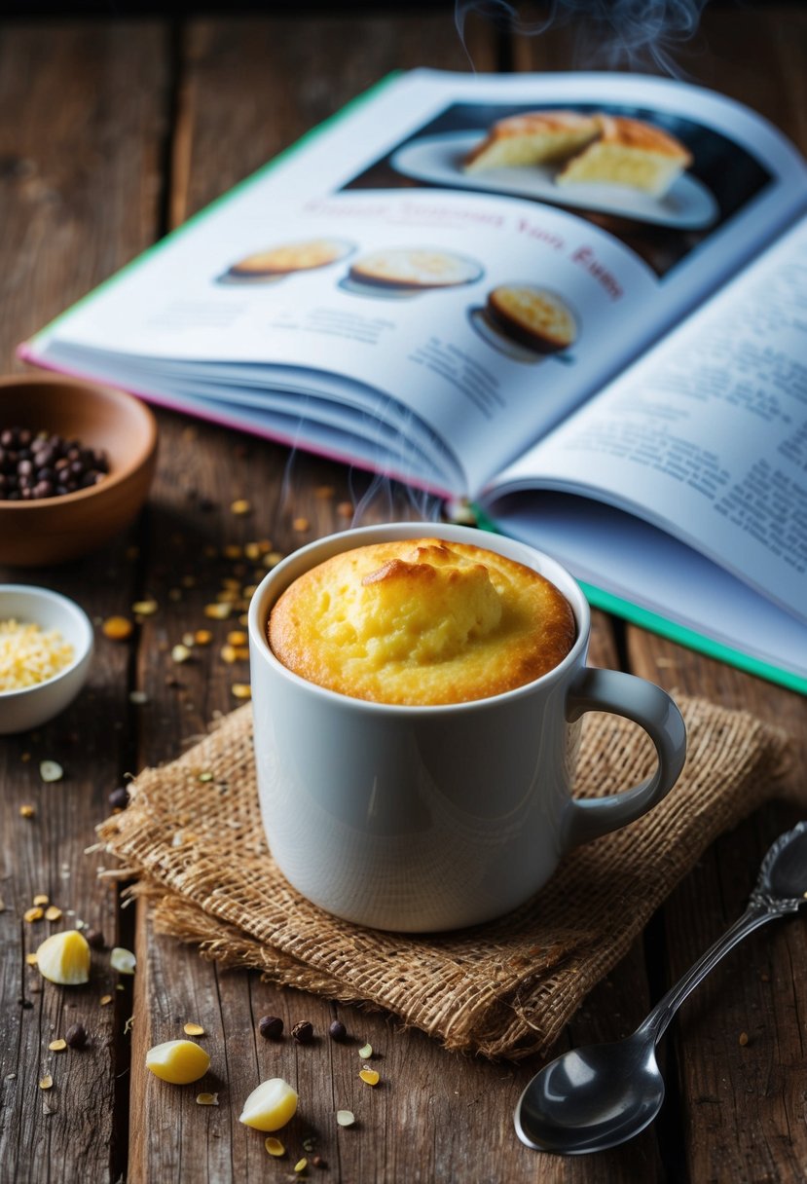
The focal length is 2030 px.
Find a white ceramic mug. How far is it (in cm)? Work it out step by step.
Location: (438, 771)
Edges: (261, 782), (682, 753)
Size in pixels = √((682 - 261)² + (782 - 753)²) = 422 px
True size ≈ 11.2 cm
Distance from the camera = focal length × true size / size in pixels = 2030 × 11.2 / 422 = 53.9 cm
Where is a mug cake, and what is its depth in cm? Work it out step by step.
Location: (421, 623)
Edges: (268, 623), (572, 623)
Size in pixels = 572 - 268 = 304 px
True size ≈ 8.0 cm
Distance from the camera = focal length × true size / size in pixels = 2030 × 8.0 / 304 = 53.4 cm
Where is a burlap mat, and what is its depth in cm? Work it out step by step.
Location: (465, 966)
Edges: (158, 905), (773, 791)
Size in pixels = √((773 - 158)² + (905 - 791)²) = 625 px
True size ≈ 17.5 cm
Distance from the camera = focal length × true size / size in pixels = 2030 × 17.5 / 625 = 56.8 cm
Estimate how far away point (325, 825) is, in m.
0.542
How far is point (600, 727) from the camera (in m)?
0.626
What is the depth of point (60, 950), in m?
0.558
